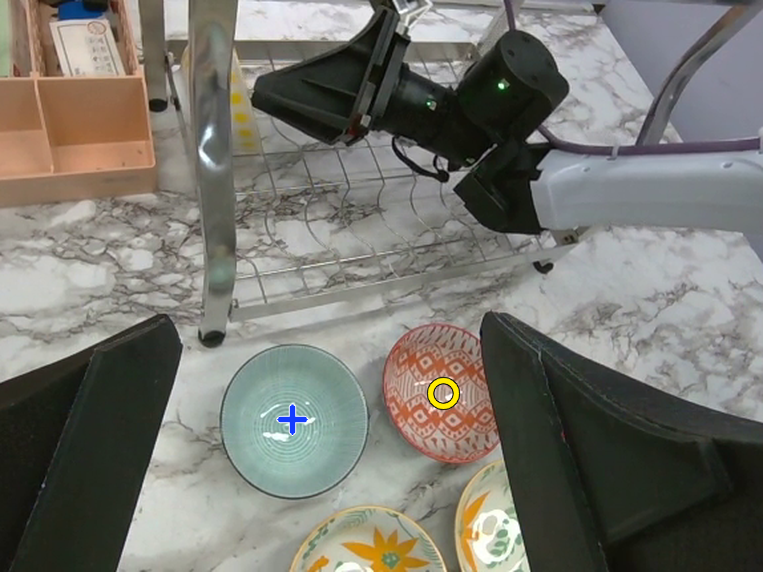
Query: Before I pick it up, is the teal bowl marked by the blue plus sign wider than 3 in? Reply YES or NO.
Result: YES
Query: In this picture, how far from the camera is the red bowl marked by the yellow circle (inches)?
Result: 19.2
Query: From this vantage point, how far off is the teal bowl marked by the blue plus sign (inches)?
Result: 17.1
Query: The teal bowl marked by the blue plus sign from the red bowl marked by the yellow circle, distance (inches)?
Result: 5.7
